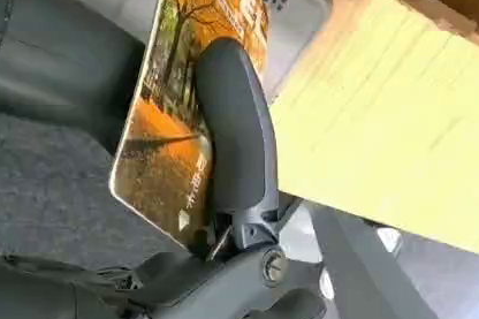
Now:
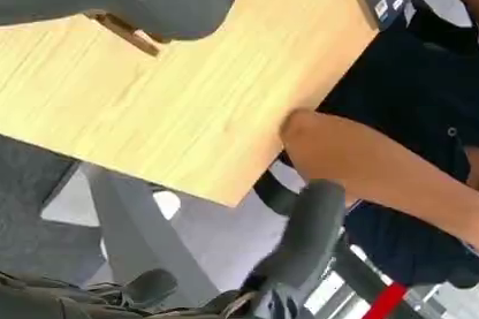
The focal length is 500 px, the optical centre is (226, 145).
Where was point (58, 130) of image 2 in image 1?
[366, 187]
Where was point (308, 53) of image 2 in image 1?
out of view
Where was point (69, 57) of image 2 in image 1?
[393, 102]
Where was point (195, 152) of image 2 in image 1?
out of view
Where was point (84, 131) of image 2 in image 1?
[392, 187]
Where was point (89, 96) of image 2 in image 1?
[404, 146]
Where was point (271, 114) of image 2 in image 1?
out of view
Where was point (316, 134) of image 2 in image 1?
out of view
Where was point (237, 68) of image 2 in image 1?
out of view
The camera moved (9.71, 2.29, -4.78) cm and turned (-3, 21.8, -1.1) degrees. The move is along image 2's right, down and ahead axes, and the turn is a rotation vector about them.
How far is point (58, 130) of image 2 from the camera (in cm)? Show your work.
Same point in image 1: (366, 187)
Lens distortion: small
Corrected for the turn = (366, 187) rotated by (3, -21.8, 1.1) degrees = (171, 160)
Shift in x = 171 - 58 = 113 px
Pixels from centre = 171 - 226 = -55 px
Depth = (focal length × move right - pixels from centre × move ahead) / shift = (500 × 9.71 - (-55) × (-4.78)) / 113 = (4855 - 262.9) / 113 = 4592.1 / 113 = 40.6 cm
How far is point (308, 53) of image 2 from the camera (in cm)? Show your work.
Same point in image 1: out of view, so can't triangulate
Depth by eye ≈ 57.1 cm
